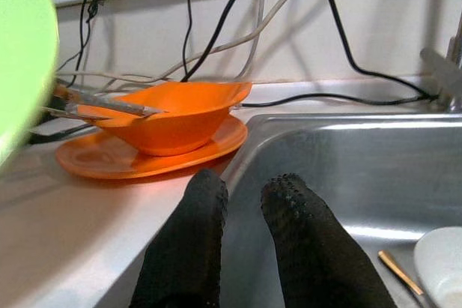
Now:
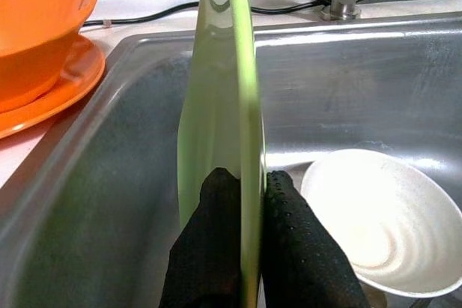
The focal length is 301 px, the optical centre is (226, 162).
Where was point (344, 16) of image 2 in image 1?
[452, 108]
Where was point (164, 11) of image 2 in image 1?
[282, 100]
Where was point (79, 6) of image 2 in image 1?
[237, 91]
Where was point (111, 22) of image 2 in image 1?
[242, 105]
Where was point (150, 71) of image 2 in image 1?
[278, 139]
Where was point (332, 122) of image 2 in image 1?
[440, 203]
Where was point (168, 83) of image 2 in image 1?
[289, 150]
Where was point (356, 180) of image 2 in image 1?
out of view
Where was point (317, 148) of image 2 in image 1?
[423, 228]
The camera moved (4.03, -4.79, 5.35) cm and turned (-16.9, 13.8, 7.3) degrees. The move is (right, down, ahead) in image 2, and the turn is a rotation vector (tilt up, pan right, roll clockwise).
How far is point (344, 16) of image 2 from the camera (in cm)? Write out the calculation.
Same point in image 1: (452, 108)
Lens distortion: small
With the camera's turn undone = (452, 108) rotated by (16.9, -13.8, -7.3) degrees = (358, -1)
Disparity in y = -1 − 16 = -17 px
Pixels from centre = -1 − 162 = -163 px
Depth = (focal length × move down − pixels from centre × move ahead) / disparity = (301 × (-4.79) − (-163) × 5.35) / (-17) = (-1441.79 − (-872.05)) / (-17) = -569.74 / (-17) = 33.5 cm
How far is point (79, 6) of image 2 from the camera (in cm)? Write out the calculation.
Same point in image 1: (237, 91)
Lens distortion: small
With the camera's turn undone = (237, 91) rotated by (16.9, -13.8, -7.3) degrees = (143, -13)
Disparity in x = 143 − 79 = 64 px
Pixels from centre = 143 − 226 = -83 px
Depth = (focal length × move right − pixels from centre × move ahead) / disparity = (301 × 4.03 − (-83) × 5.35) / 64 = (1213.03 − (-444.05)) / 64 = 1657.08 / 64 = 25.9 cm
